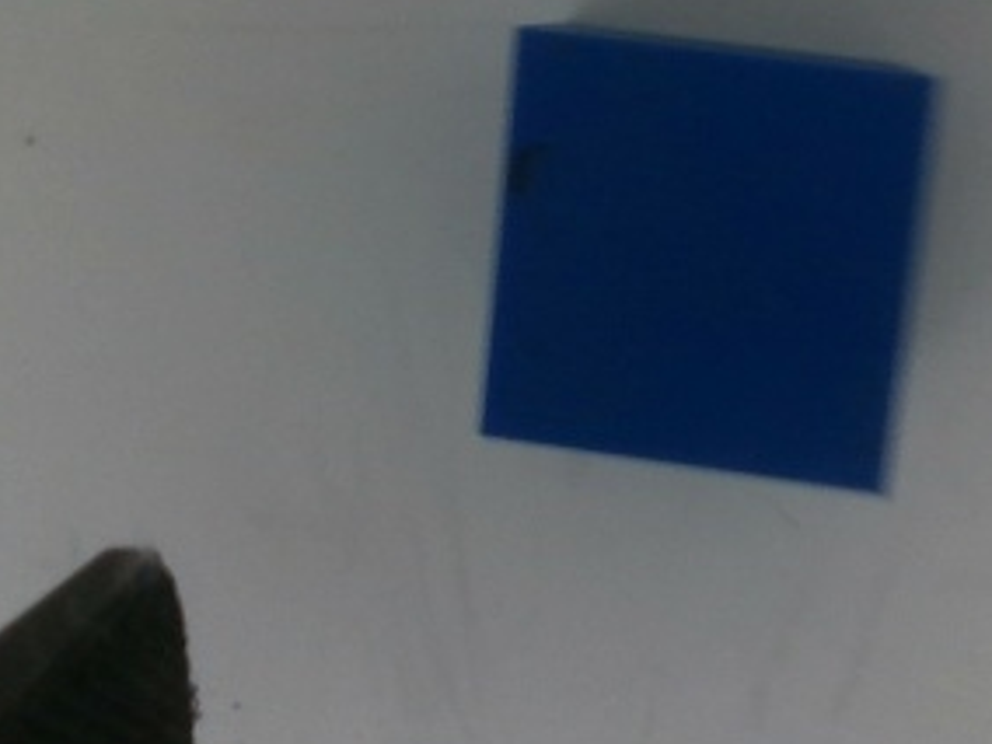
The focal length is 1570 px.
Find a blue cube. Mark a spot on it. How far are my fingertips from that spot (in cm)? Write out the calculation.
Where the fingertips would meet: pixel (650, 678), depth ≈ 11.9 cm
Blue cube: pixel (710, 162), depth ≈ 18.4 cm
Forward = object depth − fingertip depth = 18.4 − 11.9 = 6.5 cm
Right of the fingertips ≈ 1.1 cm
Down from the fingertips ≈ -4.3 cm
Total distance = √(forward² + right² + down²) = √(6.5² + 1.1² + (-4.3)²) = 7.9 cm
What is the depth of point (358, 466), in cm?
24.0
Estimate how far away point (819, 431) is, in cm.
18.9
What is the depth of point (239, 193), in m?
0.236
